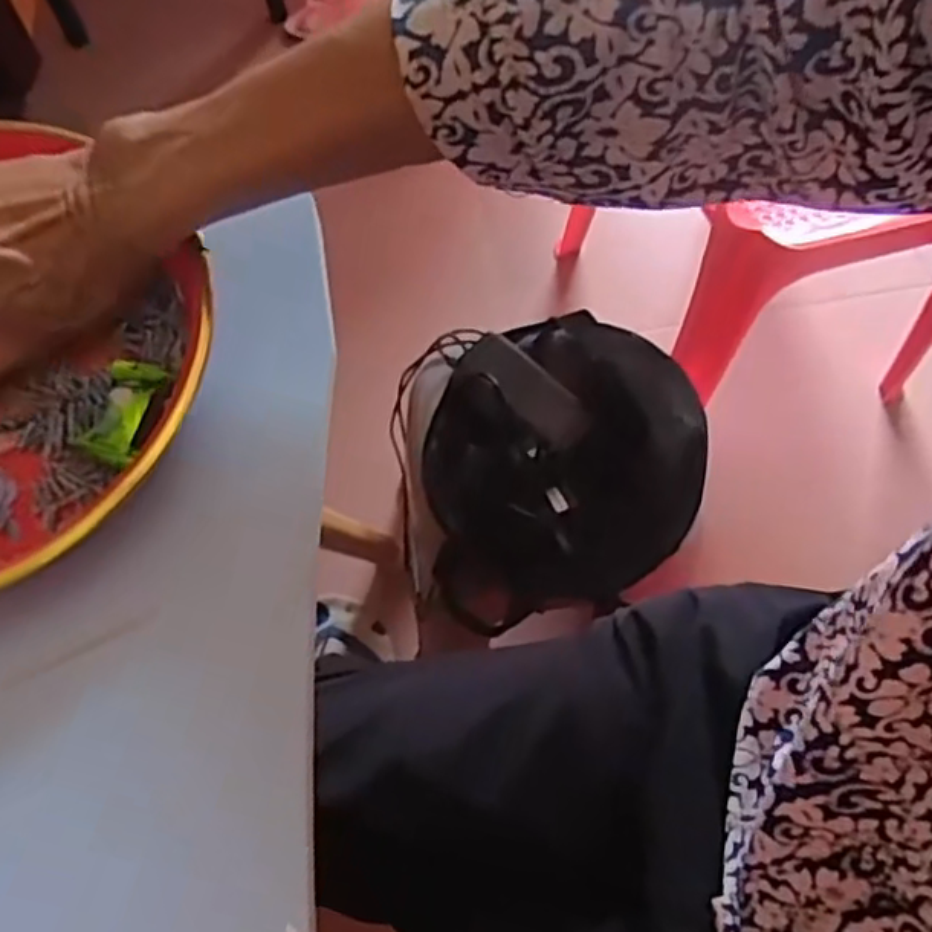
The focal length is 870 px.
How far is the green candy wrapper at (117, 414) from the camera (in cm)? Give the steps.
Edges: (145, 361), (97, 462)
Real span ≈ 4.4 cm
Span in pixels = √((145 - 97)² + (462 - 361)²) = 112 px
Distance from the camera = focal length × real span / span in pixels = 870 × 4.4 / 112 = 34.2 cm
